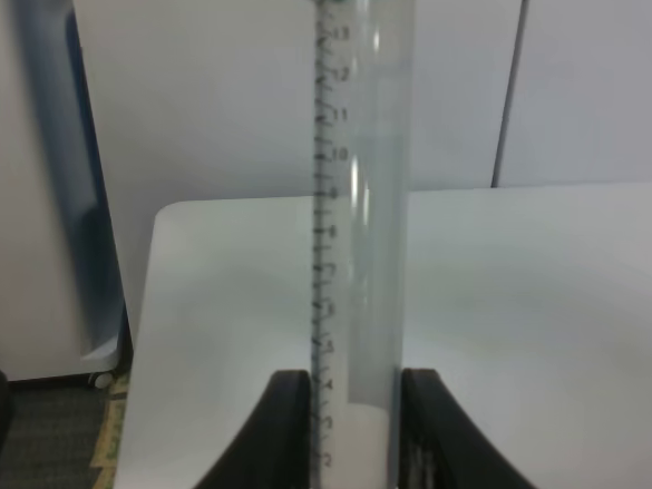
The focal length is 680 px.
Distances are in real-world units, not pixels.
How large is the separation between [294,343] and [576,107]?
372 millimetres

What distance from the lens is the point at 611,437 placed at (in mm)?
96

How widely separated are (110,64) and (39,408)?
88.5 cm

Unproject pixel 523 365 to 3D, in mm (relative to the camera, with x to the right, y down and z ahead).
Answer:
(134, 82, 461)

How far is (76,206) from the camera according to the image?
41.41 inches

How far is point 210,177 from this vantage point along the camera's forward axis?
666 mm

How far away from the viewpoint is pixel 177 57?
0.597 meters

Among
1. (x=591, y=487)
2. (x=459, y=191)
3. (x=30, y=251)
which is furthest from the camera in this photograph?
(x=30, y=251)

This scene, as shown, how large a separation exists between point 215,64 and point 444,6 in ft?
0.669

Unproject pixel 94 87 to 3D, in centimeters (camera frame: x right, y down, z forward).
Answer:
(-20.5, -13.9, 60.8)

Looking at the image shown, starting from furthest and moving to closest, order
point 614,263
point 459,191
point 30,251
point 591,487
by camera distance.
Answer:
point 30,251, point 459,191, point 614,263, point 591,487

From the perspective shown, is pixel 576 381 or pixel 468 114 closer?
pixel 576 381

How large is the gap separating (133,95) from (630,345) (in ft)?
1.504

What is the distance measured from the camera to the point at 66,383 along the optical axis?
132.2 cm

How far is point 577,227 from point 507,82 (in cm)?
14.7

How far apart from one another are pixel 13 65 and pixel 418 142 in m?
0.514

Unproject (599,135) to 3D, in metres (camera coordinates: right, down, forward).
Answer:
(0.267, -0.107, 0.667)

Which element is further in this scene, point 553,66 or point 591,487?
point 553,66

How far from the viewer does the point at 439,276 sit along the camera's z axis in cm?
54.6

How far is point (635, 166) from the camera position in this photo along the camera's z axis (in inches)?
27.25

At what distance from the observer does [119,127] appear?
0.631 m

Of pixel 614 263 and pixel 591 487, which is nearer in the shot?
pixel 591 487

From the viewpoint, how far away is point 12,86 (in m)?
0.849
